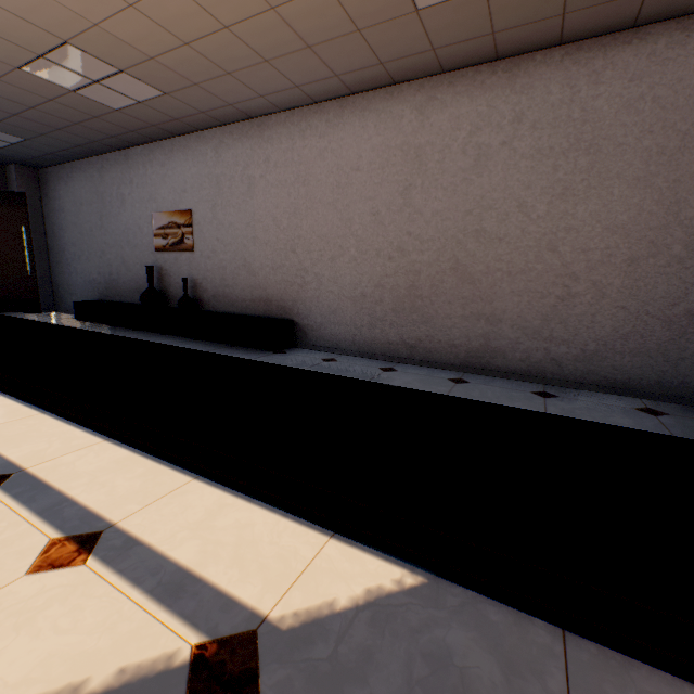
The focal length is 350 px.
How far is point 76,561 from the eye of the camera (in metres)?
1.16

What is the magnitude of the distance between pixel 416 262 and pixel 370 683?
359 cm

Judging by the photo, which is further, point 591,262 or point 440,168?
point 440,168

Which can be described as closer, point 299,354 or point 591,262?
point 591,262

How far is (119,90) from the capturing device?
401 cm

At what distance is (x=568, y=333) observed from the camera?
130 inches

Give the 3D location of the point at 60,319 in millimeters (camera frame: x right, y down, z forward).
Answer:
(-5560, -536, 6727)

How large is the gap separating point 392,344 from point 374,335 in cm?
25

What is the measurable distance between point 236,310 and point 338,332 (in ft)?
5.88

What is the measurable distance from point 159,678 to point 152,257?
21.0 feet

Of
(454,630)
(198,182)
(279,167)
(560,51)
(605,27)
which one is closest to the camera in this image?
(454,630)

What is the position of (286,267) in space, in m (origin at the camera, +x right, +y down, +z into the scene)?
(-0.82, -1.08, 4.72)

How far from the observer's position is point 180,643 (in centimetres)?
91

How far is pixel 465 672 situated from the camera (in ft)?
2.85

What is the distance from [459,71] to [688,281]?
281cm

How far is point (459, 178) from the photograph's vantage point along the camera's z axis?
3547 mm

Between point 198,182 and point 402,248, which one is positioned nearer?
point 402,248

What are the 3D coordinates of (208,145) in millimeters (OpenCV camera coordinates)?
(-2011, -2926, 5047)

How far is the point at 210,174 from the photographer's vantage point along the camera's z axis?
5.11 m

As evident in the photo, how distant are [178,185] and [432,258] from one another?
13.9 feet

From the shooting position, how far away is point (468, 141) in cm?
345

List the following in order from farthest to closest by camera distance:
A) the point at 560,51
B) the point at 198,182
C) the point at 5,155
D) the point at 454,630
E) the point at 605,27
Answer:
the point at 5,155 → the point at 198,182 → the point at 560,51 → the point at 605,27 → the point at 454,630

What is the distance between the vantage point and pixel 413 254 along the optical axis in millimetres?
3885
